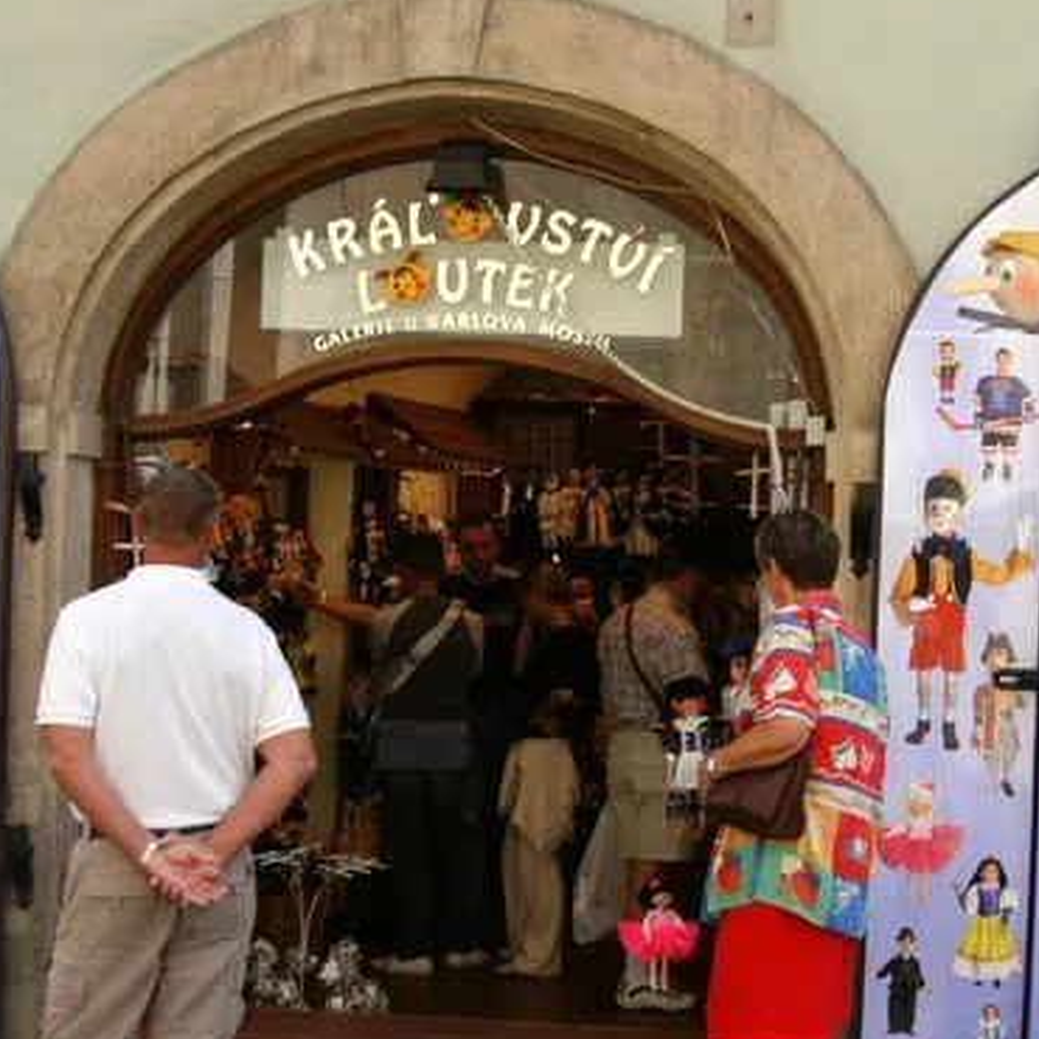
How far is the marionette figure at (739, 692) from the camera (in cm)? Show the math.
Endpoints: (739, 644), (736, 729)
Actual size: about 22.6 cm
Size in the image = sqrt((739 - 736)^2 + (729 - 644)^2) = 85 px
Focal length: about 2200 px
Depth = focal length * actual size / size in the image = 2200 * 22.6 / 85 = 584.9 cm
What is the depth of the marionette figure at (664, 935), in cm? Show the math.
Endpoints: (660, 875), (658, 1011)
Actual size: about 40.0 cm
Size in the image = sqrt((660 - 658)^2 + (1011 - 875)^2) = 136 px
Depth = focal length * actual size / size in the image = 2200 * 40.0 / 136 = 647.1 cm
